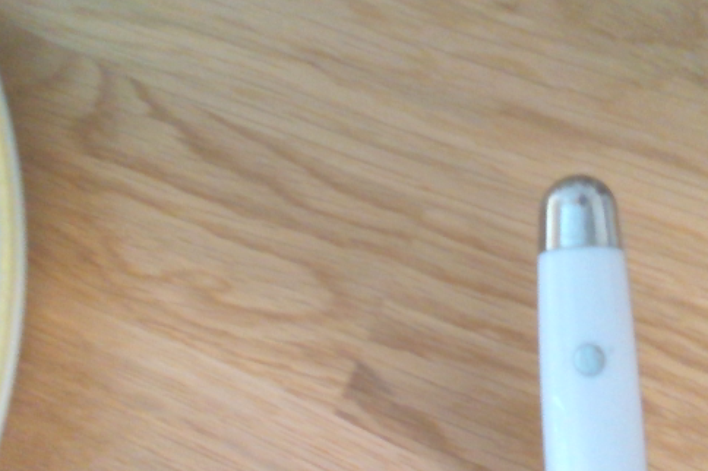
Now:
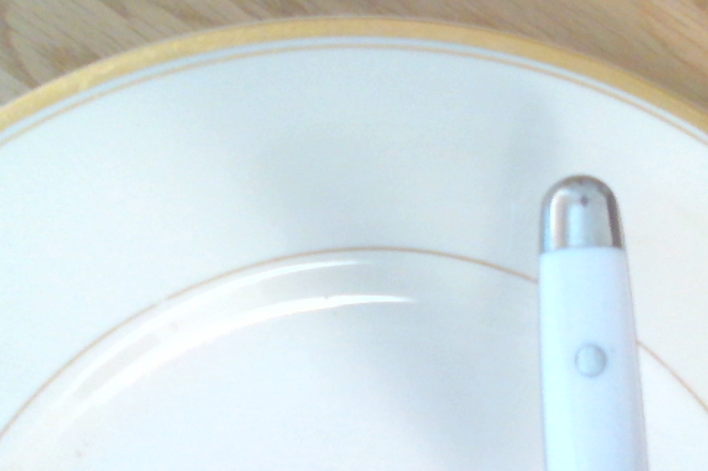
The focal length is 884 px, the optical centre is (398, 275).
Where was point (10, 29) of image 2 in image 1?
out of view
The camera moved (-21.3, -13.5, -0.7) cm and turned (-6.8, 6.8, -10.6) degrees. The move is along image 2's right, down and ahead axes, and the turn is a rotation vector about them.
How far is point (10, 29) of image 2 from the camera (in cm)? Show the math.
Same point in image 1: out of view, so can't triangulate
Depth by eye: about 18.9 cm
